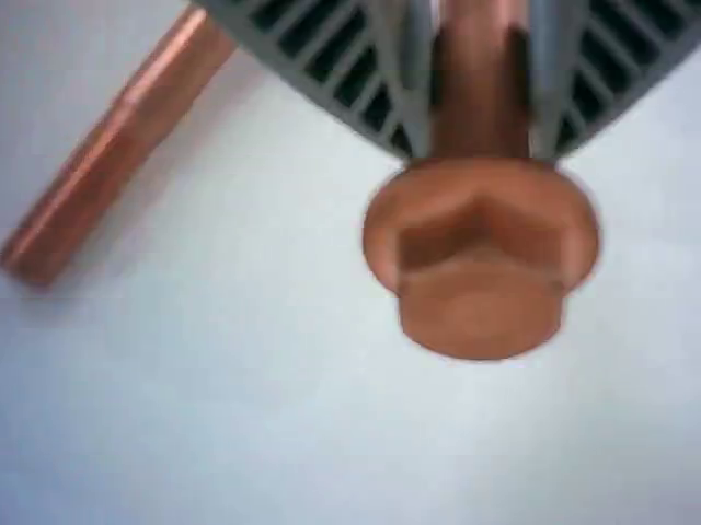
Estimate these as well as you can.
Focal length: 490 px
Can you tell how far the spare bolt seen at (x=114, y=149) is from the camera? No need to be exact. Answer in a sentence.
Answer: The camera's distance to the spare bolt seen at (x=114, y=149) comes out to 0.17 meters.
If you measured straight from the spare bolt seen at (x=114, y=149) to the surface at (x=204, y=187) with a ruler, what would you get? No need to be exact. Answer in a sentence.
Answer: Going straight from the spare bolt seen at (x=114, y=149) to the surface at (x=204, y=187) covers 0.03 meters.
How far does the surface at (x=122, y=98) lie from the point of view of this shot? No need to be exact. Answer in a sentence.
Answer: The surface at (x=122, y=98) appears at a camera distance of 0.16 meters.
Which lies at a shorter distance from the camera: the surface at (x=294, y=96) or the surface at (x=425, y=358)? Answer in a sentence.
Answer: Between the surface at (x=294, y=96) and the surface at (x=425, y=358), the lens is nearest to the surface at (x=294, y=96).
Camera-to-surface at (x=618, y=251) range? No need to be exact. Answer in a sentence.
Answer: The z-distance from the camera to the surface at (x=618, y=251) is 0.19 meters.
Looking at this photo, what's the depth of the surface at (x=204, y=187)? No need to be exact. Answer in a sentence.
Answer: The camera is separated from the surface at (x=204, y=187) by 0.18 meters.
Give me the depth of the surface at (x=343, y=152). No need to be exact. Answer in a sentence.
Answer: Measured from the camera, the surface at (x=343, y=152) is 0.17 meters away.
